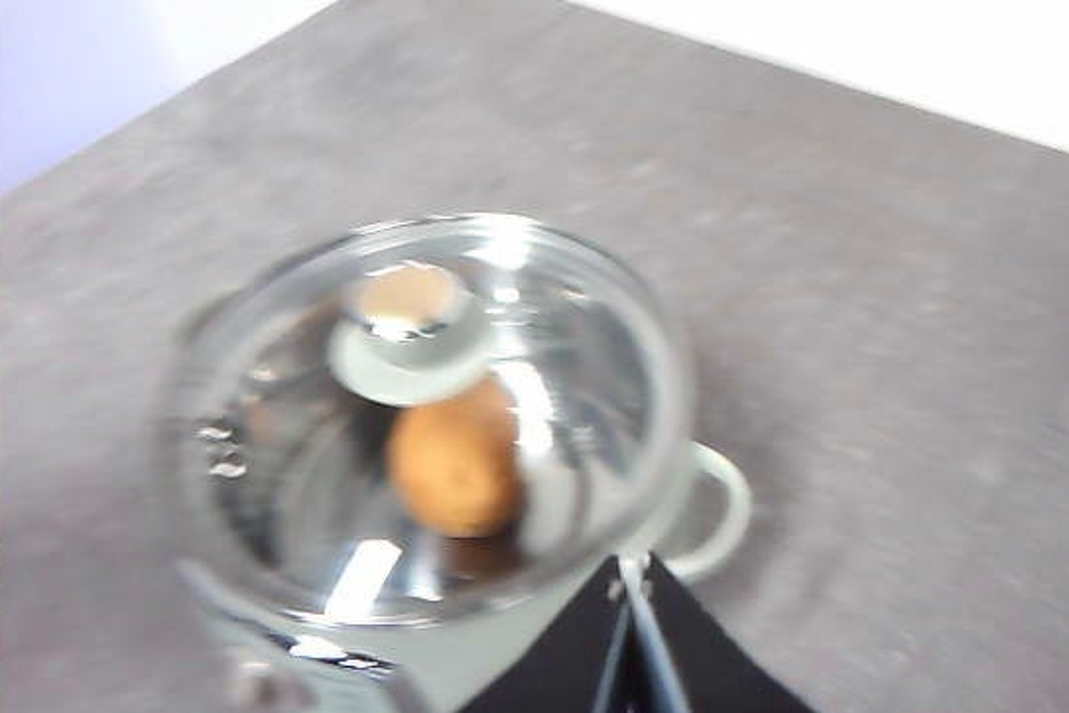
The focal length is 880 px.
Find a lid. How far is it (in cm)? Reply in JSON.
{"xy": [479, 355], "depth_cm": 37.8}
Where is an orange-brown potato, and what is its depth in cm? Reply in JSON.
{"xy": [451, 448], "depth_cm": 42.6}
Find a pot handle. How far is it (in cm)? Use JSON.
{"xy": [737, 493], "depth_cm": 38.6}
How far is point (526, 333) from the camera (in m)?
0.49
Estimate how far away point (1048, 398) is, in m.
0.56
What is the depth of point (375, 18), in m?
0.90
